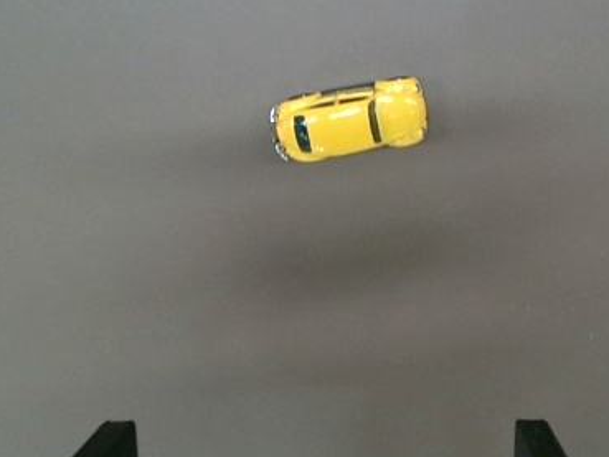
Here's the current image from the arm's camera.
closer: the spot at (403,63) or the spot at (590,360) ... The spot at (403,63).
depth reading for the spot at (42,306) ... 523 mm.
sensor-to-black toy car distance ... Not in the image.
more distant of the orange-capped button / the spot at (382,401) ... Orange-capped button not visible.
nearest pick (the spot at (444,276), the car) ... The car.
